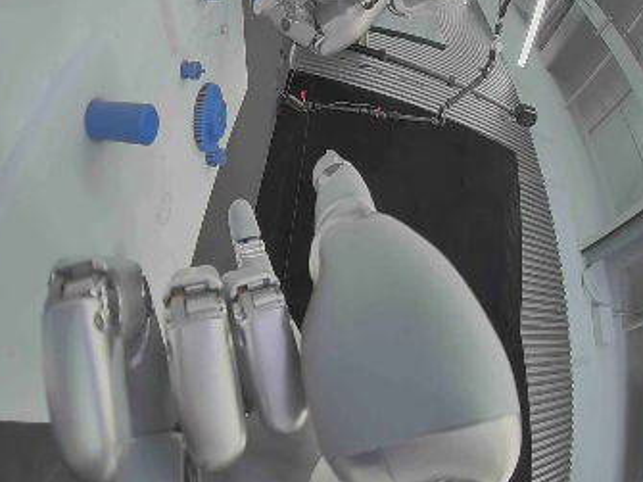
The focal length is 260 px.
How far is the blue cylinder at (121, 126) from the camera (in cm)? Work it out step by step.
Real size ≈ 1.5 cm
Edges: (120, 141), (123, 102)
Size in the image = √((123 - 120)² + (141 - 102)²) = 39 px
Depth = focal length · real size / size in the image = 260 · 1.5 / 39 = 10.0 cm
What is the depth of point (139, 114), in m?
0.092
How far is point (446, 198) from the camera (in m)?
1.154
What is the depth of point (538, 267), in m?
1.270
